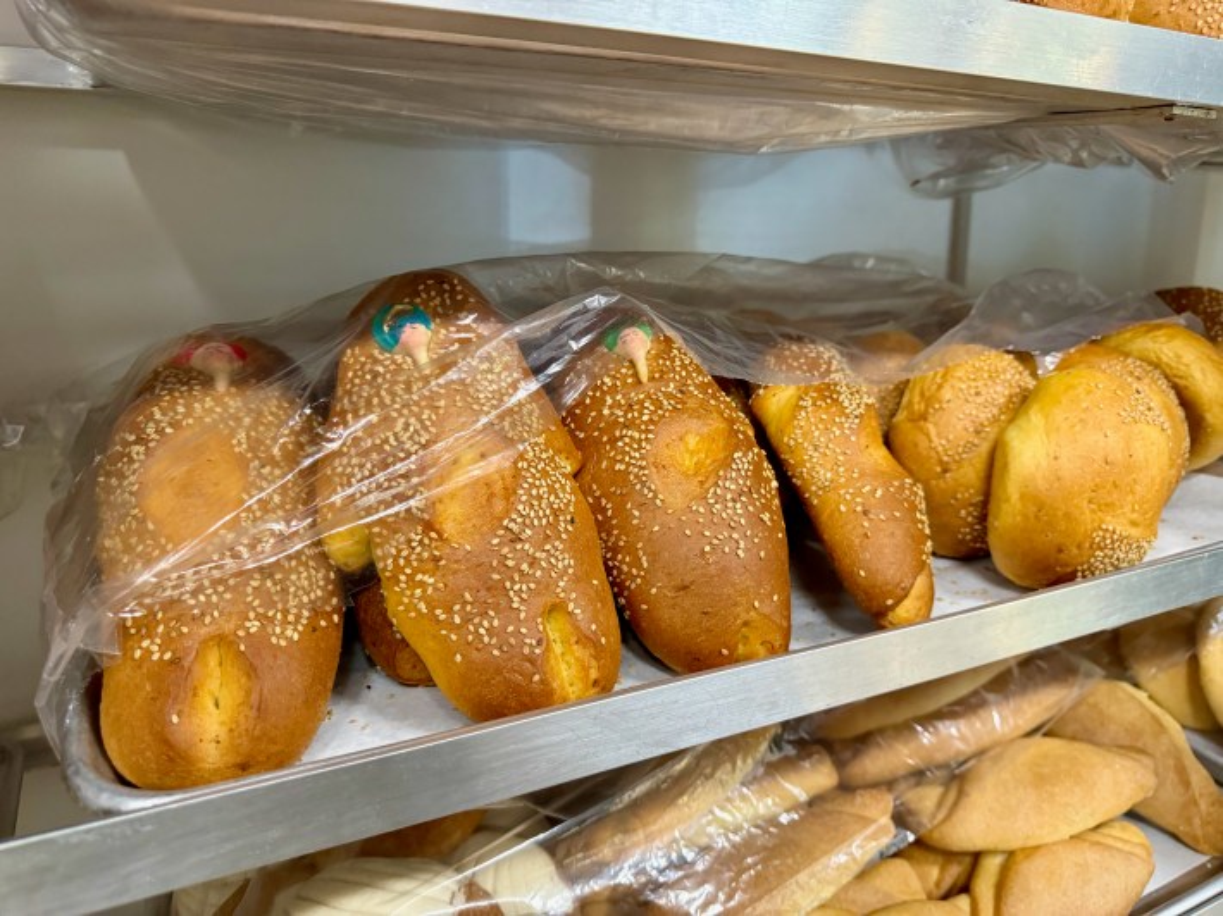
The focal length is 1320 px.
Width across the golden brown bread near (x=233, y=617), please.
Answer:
10.7 cm
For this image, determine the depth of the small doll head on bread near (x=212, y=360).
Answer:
68.4 cm
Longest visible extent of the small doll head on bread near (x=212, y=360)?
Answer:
3.5 cm
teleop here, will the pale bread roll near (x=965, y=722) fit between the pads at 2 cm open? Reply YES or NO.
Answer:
NO
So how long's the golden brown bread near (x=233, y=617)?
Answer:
20.3 cm
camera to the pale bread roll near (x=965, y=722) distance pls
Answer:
89.9 cm
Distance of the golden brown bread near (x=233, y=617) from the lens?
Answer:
60.4 cm
